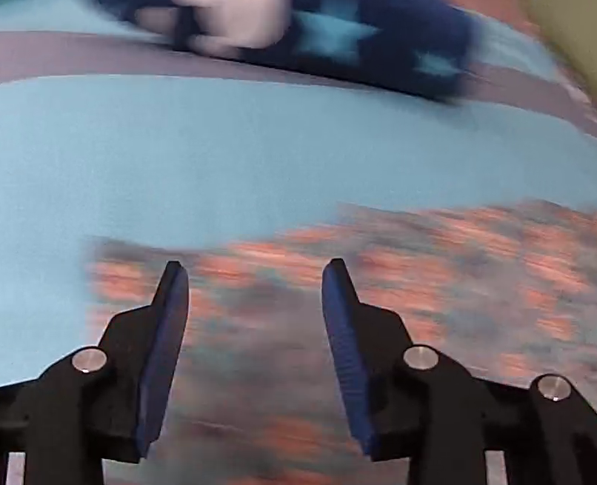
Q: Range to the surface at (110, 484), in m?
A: 0.145 m
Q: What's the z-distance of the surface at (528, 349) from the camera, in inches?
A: 10.1 in
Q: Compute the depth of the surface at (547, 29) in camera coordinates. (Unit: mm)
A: 1072 mm
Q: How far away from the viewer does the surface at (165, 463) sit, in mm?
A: 159 mm
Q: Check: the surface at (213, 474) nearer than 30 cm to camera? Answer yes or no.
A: yes
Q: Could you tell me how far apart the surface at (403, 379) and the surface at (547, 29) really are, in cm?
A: 136.3 cm
